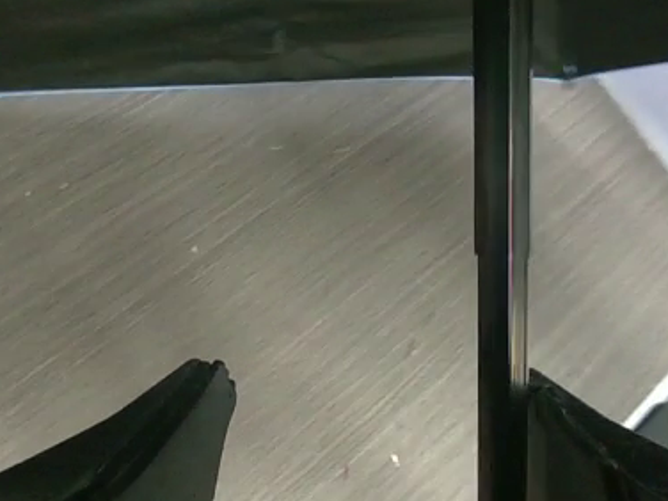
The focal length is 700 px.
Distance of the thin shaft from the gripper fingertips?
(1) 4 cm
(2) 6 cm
2
